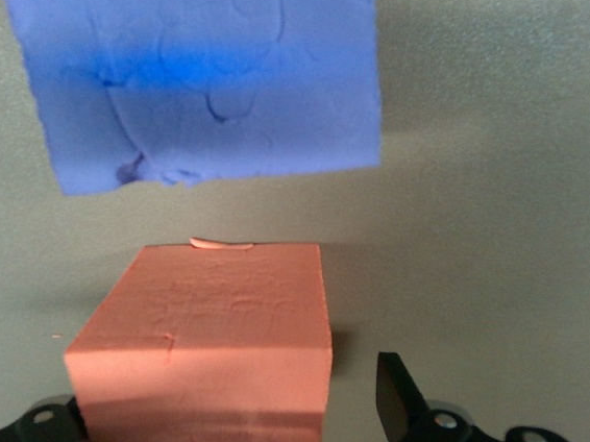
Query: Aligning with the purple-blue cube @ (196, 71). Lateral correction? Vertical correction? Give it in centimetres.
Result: left by 0.5 centimeters / up by 9.6 centimeters
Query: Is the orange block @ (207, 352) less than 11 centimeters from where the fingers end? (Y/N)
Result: Y
